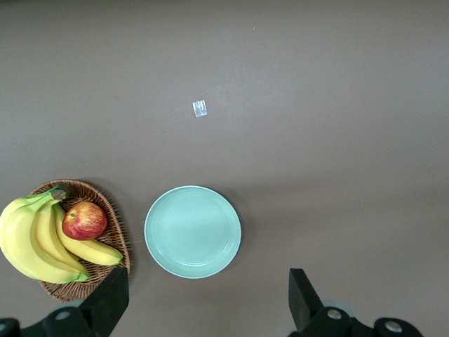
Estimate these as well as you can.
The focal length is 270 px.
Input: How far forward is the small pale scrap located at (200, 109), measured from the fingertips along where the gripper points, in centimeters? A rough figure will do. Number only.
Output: 40
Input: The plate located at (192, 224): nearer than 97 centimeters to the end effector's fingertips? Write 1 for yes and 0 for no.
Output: 1
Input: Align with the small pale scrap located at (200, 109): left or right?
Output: left
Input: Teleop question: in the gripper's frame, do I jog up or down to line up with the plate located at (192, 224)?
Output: down
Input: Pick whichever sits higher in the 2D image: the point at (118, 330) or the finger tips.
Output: the finger tips
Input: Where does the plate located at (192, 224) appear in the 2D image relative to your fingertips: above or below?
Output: above
